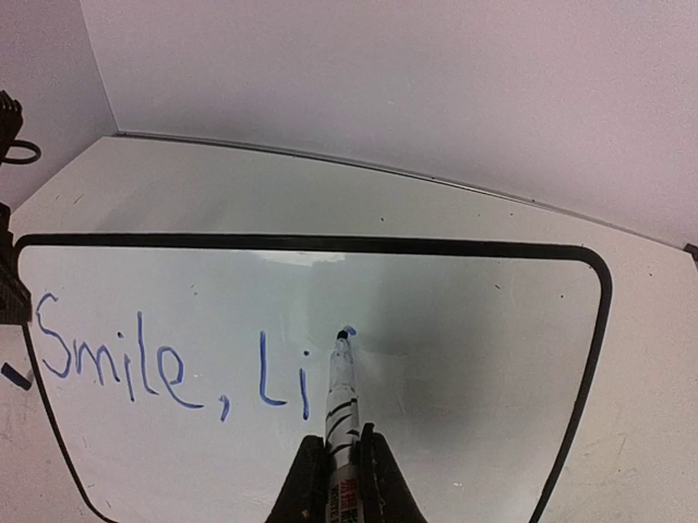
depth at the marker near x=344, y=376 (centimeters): 12.3
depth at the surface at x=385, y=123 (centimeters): 51.5
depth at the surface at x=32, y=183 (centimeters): 54.7
